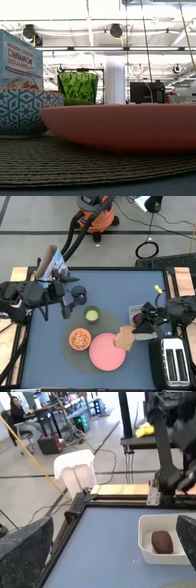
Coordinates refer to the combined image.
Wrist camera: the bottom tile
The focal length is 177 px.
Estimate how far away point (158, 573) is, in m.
0.508
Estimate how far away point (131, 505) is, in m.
0.755
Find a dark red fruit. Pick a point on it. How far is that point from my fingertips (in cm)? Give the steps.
Where the fingertips would meet: at (119, 523), depth ≈ 11.0 cm
Dark red fruit: at (162, 541), depth ≈ 52.0 cm
Forward = object depth − fingertip depth = 52.0 − 11.0 = 41.0 cm
Right of the fingertips ≈ 16.4 cm
Down from the fingertips ≈ 12.8 cm
Total distance = √(forward² + right² + down²) = √(41.0² + 16.4² + 12.8²) = 46.0 cm
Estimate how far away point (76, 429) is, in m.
4.582
